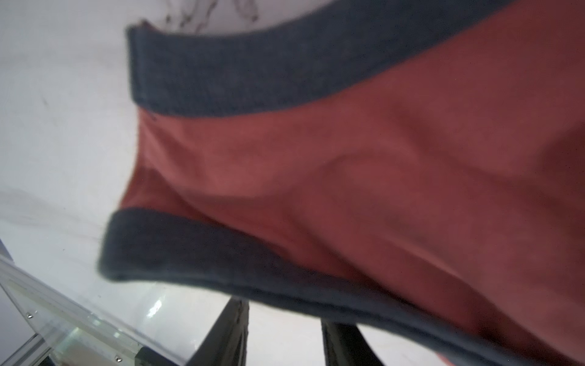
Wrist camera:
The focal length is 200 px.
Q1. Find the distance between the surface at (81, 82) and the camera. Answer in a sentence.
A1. In this image, the depth of the surface at (81, 82) is roughly 7.7 cm.

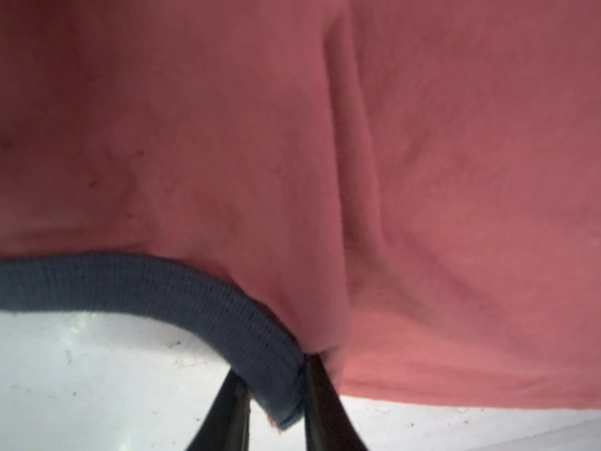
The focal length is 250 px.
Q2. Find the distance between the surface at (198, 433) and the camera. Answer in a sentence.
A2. In this image, the depth of the surface at (198, 433) is roughly 6.0 cm.

